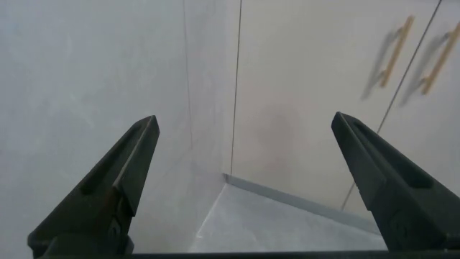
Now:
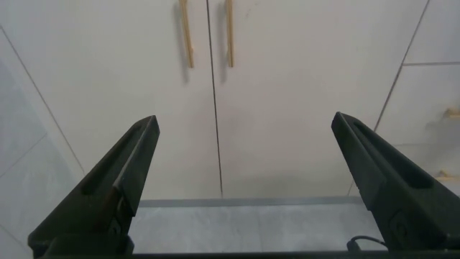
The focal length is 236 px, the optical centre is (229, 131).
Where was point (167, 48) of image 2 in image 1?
[365, 65]
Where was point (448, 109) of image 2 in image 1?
out of view
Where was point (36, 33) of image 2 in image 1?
[265, 35]
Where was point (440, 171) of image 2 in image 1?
out of view
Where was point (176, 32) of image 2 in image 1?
[381, 54]
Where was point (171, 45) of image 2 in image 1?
[370, 64]
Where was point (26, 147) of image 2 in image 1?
[216, 117]
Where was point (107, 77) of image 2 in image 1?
[300, 78]
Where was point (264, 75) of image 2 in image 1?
[449, 108]
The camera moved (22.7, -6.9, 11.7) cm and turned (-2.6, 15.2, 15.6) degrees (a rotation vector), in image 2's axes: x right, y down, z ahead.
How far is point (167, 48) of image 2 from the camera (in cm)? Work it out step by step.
In image 1: (365, 65)
Lens distortion: small
With the camera's turn undone = (365, 65) rotated by (2.6, -15.2, -15.6) degrees = (272, 37)
Disparity in x = 272 − 167 = 105 px
Pixels from centre = 272 − 229 = 43 px
Depth = (focal length × move right − pixels from centre × move ahead) ÷ disparity = (236 × 22.7 − 43 × 11.7) ÷ 105 = (5357.2 − 503.1) ÷ 105 = 4854.1 ÷ 105 = 46.2 cm
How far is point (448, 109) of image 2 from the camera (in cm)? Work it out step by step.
In image 1: out of view, so can't triangulate
Depth ≈ 56.2 cm
